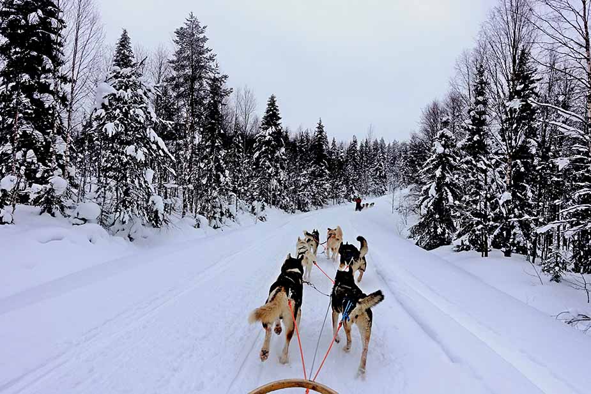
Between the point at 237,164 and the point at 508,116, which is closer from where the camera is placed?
the point at 508,116

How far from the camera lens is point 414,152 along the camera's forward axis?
46.6 metres

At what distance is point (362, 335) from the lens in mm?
3648

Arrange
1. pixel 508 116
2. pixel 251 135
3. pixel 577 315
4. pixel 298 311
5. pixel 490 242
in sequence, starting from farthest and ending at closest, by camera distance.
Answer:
pixel 251 135, pixel 490 242, pixel 508 116, pixel 577 315, pixel 298 311

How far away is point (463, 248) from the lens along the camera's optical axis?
15570mm

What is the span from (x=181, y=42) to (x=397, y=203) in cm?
5075

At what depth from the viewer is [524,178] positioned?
44.3 feet

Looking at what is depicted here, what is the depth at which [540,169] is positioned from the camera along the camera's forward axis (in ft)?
44.3

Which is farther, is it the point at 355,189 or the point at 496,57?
the point at 355,189

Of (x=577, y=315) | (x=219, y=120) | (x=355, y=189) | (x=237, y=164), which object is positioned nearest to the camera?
(x=577, y=315)

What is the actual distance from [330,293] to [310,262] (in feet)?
4.11

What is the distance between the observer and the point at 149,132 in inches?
465

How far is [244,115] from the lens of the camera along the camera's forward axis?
32.7 metres

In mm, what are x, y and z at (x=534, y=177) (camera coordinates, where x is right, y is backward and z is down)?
(12140, -14016, -1006)

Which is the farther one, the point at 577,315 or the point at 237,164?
the point at 237,164

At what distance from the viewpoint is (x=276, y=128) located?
32.5m

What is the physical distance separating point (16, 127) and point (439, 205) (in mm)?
21749

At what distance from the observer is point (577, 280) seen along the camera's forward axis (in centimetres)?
884

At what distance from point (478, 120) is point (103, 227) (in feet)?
65.6

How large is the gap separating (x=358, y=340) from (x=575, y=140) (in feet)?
40.7

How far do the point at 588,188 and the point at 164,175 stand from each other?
24.1 metres

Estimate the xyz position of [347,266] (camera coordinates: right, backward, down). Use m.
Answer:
(1.50, -7.88, 1.99)

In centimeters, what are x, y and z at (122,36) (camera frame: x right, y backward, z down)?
(-818, -1304, -761)
